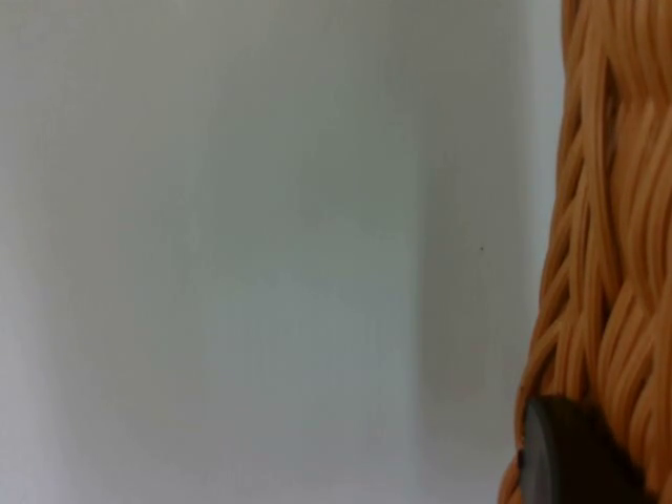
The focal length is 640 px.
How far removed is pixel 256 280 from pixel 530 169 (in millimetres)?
139

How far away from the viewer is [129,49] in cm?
22.1

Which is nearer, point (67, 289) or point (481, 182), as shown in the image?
point (67, 289)

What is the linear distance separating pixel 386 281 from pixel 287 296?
0.151ft

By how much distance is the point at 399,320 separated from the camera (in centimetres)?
28.2

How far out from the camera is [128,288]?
230 mm

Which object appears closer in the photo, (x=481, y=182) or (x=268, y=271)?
(x=268, y=271)

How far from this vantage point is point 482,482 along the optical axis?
12.40 inches

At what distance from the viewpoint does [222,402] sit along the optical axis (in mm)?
251

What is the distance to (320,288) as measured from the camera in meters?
0.263

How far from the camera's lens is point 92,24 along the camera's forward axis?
0.215 m

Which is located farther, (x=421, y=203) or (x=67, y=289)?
(x=421, y=203)

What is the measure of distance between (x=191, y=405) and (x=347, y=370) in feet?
0.217

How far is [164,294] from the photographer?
236 mm

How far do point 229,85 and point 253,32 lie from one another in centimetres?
2.2

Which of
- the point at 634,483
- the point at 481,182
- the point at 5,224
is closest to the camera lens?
the point at 634,483

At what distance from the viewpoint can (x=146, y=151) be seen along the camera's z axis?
22.7 cm

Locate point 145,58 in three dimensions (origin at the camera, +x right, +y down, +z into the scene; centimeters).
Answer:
(-6.7, -7.1, 22.3)

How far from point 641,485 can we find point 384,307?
171mm

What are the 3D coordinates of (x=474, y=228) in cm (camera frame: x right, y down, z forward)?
(6.1, -1.6, 29.3)

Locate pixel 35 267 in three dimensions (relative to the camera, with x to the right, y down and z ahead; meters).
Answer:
(-0.101, 0.001, 0.216)

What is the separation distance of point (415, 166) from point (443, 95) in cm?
3.3

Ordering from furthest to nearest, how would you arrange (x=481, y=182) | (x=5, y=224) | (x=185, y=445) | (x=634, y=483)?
(x=481, y=182), (x=185, y=445), (x=5, y=224), (x=634, y=483)
